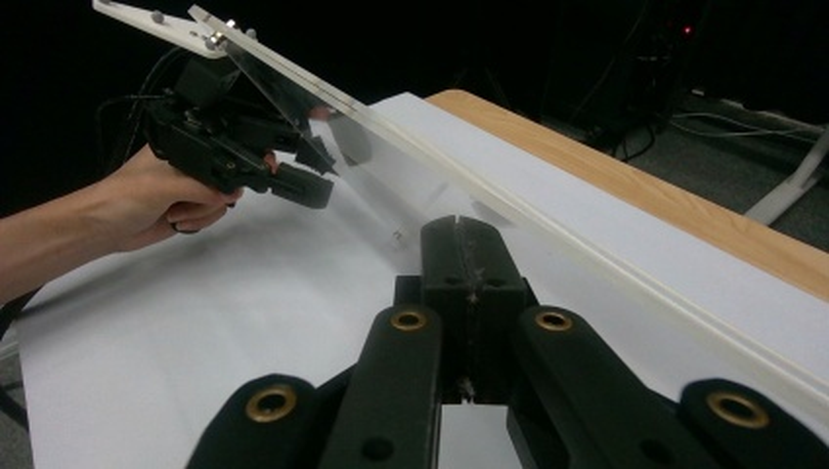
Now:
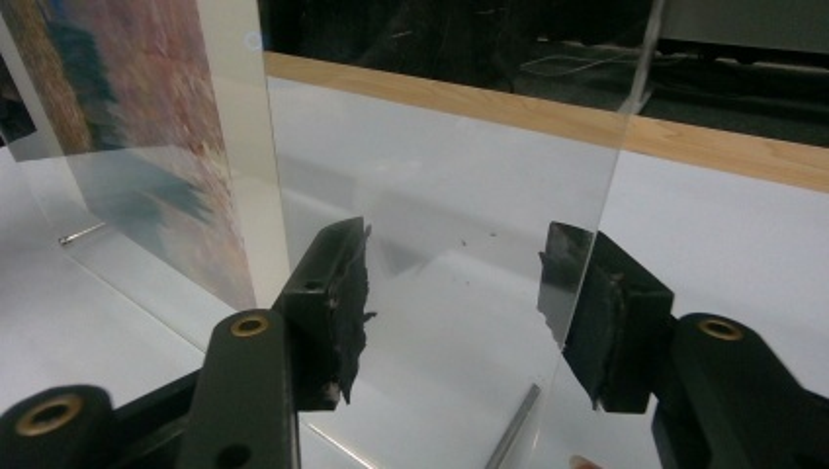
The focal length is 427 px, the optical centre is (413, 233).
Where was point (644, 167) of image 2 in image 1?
out of view
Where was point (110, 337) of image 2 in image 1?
hidden
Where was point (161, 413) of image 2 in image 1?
on the gripper
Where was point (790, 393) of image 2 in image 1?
on the gripper
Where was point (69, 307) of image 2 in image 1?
[336, 331]
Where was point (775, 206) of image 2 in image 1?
out of view
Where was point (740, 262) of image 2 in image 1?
out of view
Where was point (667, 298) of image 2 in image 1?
on the gripper
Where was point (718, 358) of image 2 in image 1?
on the gripper
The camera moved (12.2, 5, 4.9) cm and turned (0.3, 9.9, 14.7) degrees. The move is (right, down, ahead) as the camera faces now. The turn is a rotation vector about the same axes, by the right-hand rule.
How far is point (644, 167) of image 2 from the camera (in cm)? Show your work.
Match in image 1: out of view, so can't triangulate
Depth ≈ 30.7 cm
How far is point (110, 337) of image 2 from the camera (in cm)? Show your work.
Match in image 1: hidden, so can't triangulate
Depth ≈ 24.2 cm
